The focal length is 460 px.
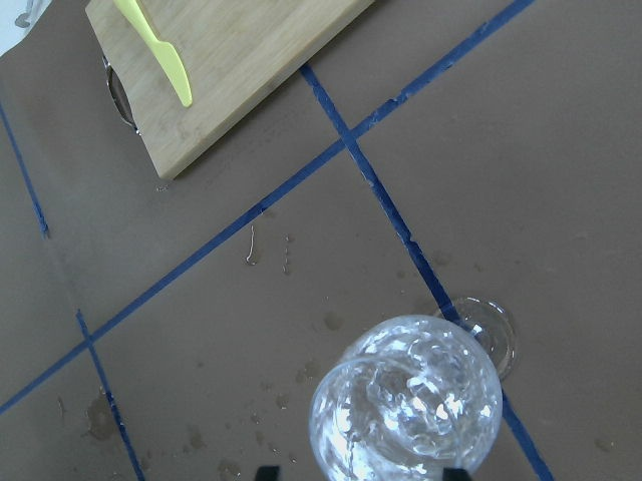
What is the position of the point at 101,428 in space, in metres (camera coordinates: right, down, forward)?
(-0.261, 0.225, 0.549)

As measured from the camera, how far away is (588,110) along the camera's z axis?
31.9 cm

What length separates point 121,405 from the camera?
53.2 centimetres

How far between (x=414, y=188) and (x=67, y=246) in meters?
0.44

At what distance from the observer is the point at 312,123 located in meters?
0.42

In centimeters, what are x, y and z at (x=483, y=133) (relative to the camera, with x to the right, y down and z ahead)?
(12.2, -8.0, 35.1)

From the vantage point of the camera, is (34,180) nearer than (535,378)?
No

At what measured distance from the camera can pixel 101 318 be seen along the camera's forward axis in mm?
549

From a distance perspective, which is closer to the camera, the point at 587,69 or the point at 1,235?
the point at 587,69

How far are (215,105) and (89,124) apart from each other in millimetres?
207

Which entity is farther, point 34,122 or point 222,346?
point 34,122

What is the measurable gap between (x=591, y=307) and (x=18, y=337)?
67.7 centimetres

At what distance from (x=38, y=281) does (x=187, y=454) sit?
0.31 meters

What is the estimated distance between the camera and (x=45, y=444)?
60.0cm

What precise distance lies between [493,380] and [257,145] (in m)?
0.31

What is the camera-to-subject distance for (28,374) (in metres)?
0.62

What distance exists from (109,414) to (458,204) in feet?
1.51

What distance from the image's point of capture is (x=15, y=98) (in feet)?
2.06

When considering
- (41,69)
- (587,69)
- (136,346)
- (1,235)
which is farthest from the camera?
(1,235)

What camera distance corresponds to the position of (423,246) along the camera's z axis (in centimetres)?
37.2

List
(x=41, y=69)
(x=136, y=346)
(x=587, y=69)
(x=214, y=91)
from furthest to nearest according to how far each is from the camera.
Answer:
1. (x=41, y=69)
2. (x=136, y=346)
3. (x=214, y=91)
4. (x=587, y=69)

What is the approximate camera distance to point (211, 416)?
0.47 m

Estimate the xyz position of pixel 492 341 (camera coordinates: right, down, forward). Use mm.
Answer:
(128, 77, 348)
